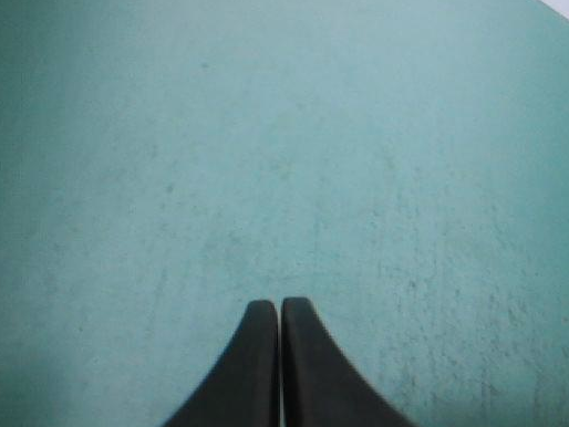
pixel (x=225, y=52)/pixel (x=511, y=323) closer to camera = pixel (x=225, y=52)
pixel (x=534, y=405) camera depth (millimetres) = 378
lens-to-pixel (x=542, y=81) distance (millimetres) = 505
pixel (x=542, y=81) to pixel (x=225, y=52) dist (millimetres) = 323
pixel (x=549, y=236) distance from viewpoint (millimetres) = 441
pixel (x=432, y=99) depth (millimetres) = 417
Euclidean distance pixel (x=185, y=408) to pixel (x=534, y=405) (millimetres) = 365
